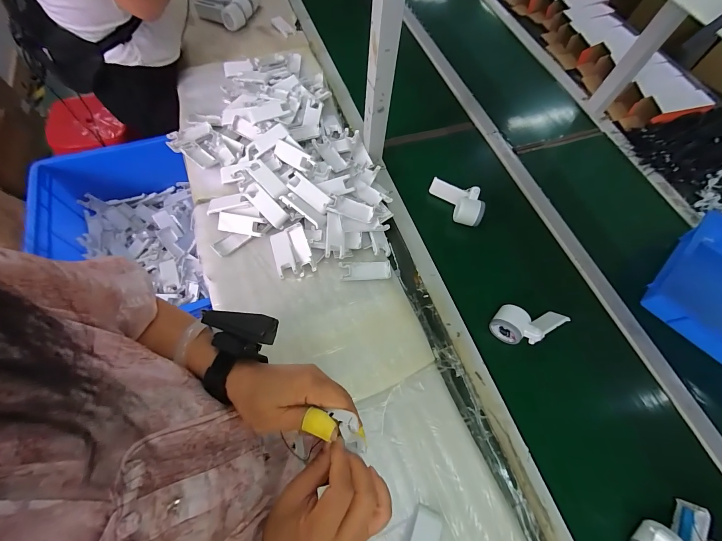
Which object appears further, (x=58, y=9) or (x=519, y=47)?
(x=519, y=47)

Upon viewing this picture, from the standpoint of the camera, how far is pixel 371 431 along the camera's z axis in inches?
20.38

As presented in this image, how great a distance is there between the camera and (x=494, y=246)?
29.56 inches

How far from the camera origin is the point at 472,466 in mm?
496

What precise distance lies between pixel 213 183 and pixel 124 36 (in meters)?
0.392

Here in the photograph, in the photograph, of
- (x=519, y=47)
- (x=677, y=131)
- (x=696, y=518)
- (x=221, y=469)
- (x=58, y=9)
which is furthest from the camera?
(x=519, y=47)

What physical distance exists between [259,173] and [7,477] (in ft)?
1.911

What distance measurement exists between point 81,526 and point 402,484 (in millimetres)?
434

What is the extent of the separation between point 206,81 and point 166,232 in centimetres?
41.7

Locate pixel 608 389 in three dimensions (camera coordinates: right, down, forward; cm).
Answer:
(51.0, 24.5, 63.4)

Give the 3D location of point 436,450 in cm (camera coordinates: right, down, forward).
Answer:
(12.4, 29.4, 50.2)

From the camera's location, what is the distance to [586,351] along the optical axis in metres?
0.667

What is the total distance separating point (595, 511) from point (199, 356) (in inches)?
28.01

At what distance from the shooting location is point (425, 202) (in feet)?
2.539

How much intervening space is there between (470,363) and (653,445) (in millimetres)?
361

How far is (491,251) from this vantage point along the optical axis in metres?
0.751

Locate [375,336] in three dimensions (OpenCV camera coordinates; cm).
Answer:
(2.6, 12.2, 56.7)

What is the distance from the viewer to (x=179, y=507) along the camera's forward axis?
22.2 centimetres

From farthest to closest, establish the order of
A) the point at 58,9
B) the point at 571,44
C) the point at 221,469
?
the point at 571,44 → the point at 58,9 → the point at 221,469

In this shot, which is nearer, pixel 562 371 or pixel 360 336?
pixel 360 336

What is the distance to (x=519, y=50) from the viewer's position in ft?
3.541

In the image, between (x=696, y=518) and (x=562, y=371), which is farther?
(x=562, y=371)

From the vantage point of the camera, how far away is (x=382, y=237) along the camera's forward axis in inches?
25.76
